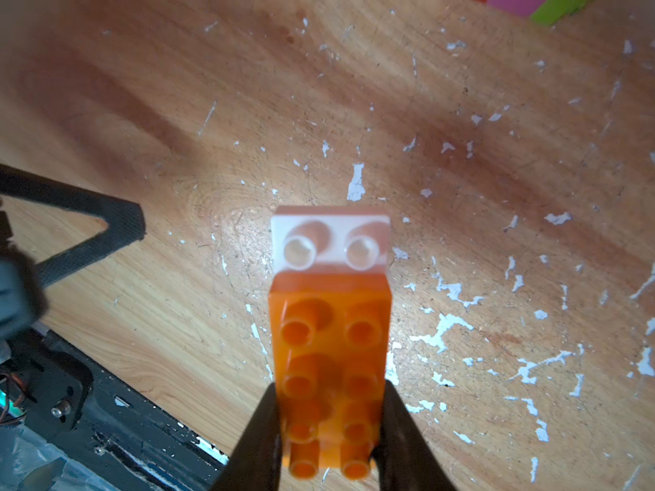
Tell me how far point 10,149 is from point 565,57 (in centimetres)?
33.8

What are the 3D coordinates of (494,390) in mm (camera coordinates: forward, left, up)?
(168, -101, -82)

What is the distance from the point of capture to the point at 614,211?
13.1 centimetres

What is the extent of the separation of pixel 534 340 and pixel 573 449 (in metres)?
0.074

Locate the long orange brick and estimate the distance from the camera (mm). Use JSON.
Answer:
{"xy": [330, 361], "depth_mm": 75}

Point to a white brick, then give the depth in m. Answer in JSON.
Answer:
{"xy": [330, 242], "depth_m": 0.077}

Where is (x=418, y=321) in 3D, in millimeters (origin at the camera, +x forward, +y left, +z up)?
(166, -55, -43)

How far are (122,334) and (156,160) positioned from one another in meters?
0.135

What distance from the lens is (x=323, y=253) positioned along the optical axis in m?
0.077

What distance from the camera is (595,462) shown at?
167 millimetres

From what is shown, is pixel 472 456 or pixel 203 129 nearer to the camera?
pixel 203 129

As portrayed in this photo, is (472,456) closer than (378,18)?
No

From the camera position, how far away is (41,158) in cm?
19.0

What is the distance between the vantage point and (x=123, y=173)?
0.180 meters

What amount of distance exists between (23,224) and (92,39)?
14.3 cm

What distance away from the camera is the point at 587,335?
0.486ft

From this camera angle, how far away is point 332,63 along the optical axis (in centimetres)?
13.9

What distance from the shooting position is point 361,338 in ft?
0.238

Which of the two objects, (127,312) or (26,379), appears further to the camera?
(26,379)
